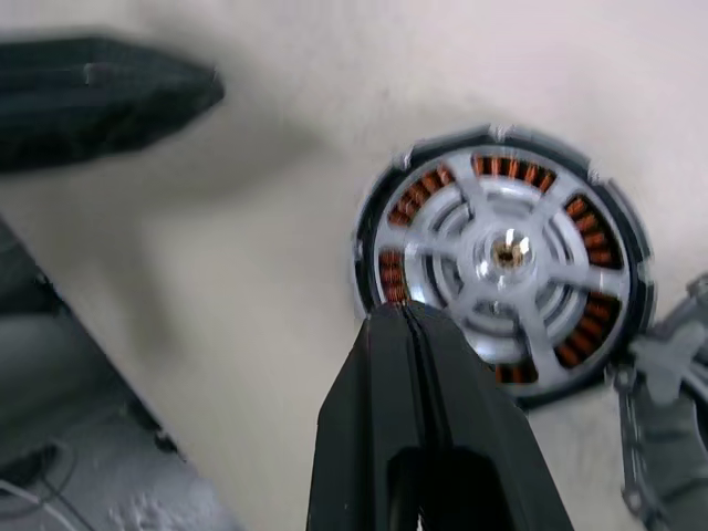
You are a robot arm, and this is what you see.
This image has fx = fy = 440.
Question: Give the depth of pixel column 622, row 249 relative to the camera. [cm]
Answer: 13 centimeters

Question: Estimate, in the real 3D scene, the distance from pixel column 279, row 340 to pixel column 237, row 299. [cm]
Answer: 2 centimeters

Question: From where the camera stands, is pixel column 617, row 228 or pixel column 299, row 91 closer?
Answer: pixel column 617, row 228

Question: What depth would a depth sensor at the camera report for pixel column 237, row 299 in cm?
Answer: 16 centimeters

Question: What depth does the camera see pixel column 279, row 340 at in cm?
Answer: 16 centimeters

